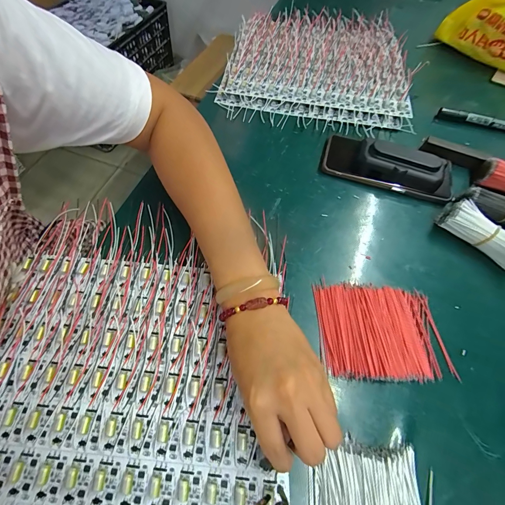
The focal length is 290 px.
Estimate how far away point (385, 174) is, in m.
0.36
